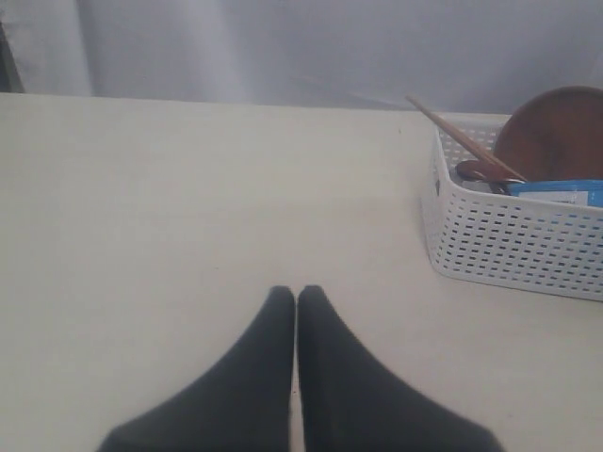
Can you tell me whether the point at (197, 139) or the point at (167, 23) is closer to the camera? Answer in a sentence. From the camera's viewpoint, the closer of the point at (197, 139) and the point at (167, 23) is the point at (197, 139).
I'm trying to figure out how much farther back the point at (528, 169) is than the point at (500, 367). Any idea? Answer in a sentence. The point at (528, 169) is more remote from the camera than the point at (500, 367) by 12.4 centimetres.
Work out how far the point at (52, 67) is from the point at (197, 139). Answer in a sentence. The real-world distance between the point at (52, 67) and the point at (197, 139) is approximately 28.7 centimetres.
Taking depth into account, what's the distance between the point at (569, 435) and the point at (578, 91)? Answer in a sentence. Going straight from the point at (569, 435) to the point at (578, 91) covers 29.7 centimetres.
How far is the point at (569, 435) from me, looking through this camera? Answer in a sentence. The camera is separated from the point at (569, 435) by 28.9 centimetres.
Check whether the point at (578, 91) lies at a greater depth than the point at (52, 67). nope
